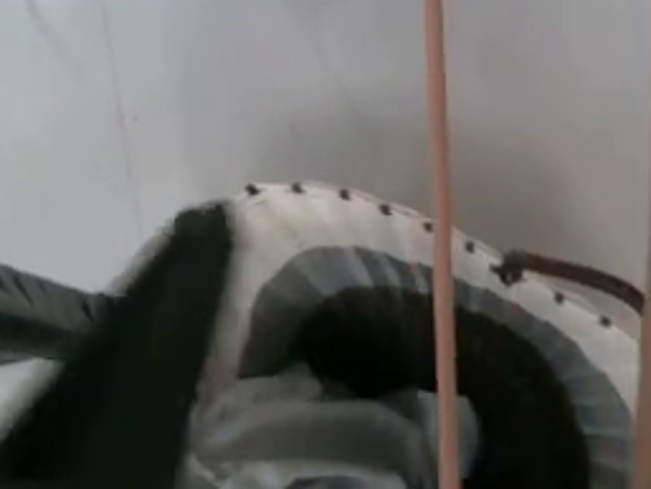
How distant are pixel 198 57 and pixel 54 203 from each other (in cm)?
26.3

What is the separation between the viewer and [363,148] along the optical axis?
1094 millimetres

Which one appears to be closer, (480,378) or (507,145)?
(480,378)

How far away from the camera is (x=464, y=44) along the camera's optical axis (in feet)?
3.678

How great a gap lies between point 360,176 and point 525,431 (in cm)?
39.5

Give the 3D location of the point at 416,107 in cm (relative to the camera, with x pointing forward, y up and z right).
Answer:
(109.8, 18.4, 12.5)

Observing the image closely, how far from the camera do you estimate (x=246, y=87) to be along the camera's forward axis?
3.651 feet

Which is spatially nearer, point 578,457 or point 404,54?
point 578,457

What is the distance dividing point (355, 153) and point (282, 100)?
12.1cm

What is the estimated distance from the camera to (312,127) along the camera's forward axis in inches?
43.30

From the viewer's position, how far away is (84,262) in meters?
1.076

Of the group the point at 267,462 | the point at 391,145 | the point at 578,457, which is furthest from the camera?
the point at 391,145

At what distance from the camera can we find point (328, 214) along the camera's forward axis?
2.137 feet

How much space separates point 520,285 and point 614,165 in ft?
1.810

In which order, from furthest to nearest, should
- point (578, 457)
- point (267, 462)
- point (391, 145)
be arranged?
point (391, 145), point (578, 457), point (267, 462)

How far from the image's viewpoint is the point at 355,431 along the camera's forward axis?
2.344ft

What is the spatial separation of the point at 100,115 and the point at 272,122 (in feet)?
0.719

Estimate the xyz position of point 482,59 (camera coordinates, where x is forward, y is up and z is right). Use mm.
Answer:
(1118, 257, 219)

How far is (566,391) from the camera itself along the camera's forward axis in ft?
2.807

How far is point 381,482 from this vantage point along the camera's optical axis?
73.6 cm

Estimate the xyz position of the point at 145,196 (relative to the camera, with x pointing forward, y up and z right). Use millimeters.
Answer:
(1089, 62, -223)

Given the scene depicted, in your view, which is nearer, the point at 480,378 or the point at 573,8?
the point at 480,378

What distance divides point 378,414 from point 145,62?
59.5 centimetres
